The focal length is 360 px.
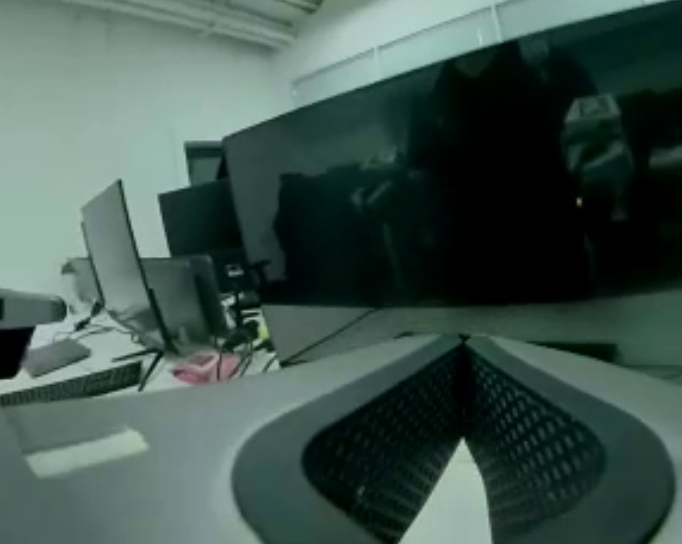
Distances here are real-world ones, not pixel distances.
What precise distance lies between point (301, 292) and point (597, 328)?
0.344m

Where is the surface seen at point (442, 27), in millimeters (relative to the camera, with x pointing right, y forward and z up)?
(732, 2452, 2005)

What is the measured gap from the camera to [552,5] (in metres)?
1.830

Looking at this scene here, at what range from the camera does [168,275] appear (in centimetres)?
112.0

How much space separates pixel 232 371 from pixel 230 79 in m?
3.470

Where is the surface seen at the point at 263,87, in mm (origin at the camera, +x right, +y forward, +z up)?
(-950, 3748, 1934)

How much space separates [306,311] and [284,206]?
136mm

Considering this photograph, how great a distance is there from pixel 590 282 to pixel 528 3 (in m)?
2.844

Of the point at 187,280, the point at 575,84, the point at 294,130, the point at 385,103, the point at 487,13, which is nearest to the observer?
the point at 575,84

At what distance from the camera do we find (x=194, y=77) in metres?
3.211

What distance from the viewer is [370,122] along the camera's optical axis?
13.22 inches

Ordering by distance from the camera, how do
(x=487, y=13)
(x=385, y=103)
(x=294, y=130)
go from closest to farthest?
1. (x=385, y=103)
2. (x=294, y=130)
3. (x=487, y=13)

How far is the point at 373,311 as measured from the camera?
415mm

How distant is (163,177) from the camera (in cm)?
310.7

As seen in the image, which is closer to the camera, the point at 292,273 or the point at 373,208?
the point at 373,208

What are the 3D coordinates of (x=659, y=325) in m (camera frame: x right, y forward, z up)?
(0.246, 0.224, -0.062)

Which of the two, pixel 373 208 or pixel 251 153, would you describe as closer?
pixel 373 208

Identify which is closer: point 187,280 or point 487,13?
point 187,280

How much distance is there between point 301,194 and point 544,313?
0.293 metres

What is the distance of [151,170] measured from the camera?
302.5 centimetres

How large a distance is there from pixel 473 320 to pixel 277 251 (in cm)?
26.7

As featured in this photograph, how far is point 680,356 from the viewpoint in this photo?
0.723 feet

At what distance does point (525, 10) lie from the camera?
1969 mm
